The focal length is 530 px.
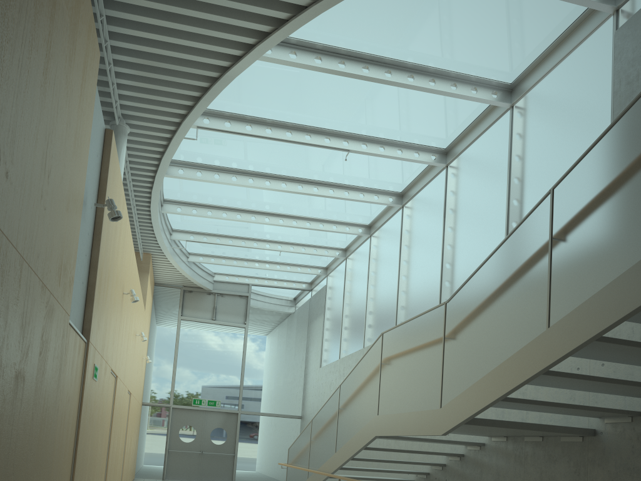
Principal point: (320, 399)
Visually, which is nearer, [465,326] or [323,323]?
[465,326]

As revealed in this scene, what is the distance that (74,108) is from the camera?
344 centimetres

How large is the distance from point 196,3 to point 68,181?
2890 millimetres

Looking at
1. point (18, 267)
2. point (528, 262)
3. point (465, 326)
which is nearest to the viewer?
point (18, 267)

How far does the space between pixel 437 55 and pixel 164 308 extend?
435 inches

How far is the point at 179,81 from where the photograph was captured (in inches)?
241

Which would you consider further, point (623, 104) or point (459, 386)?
point (623, 104)

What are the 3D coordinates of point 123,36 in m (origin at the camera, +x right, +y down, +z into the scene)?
(-2.03, -3.76, 5.50)

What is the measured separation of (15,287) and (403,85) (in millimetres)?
5821

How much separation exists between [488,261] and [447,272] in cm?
412

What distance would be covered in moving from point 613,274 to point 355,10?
14.8 ft

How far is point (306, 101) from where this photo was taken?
731cm

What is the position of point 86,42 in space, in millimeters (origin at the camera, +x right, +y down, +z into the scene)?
(-1576, -2402, 3575)

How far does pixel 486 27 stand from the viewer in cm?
592

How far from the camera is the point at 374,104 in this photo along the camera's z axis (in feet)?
24.2

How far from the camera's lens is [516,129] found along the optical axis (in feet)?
22.6

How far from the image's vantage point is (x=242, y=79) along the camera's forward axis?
685cm

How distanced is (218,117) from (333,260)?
7.01 m

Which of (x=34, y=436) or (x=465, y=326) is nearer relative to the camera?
(x=34, y=436)

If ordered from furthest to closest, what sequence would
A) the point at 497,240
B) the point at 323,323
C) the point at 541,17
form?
1. the point at 323,323
2. the point at 497,240
3. the point at 541,17

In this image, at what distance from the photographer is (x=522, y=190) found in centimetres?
664

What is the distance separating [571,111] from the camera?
232 inches

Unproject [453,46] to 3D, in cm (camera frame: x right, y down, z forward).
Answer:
(155, -413, 622)
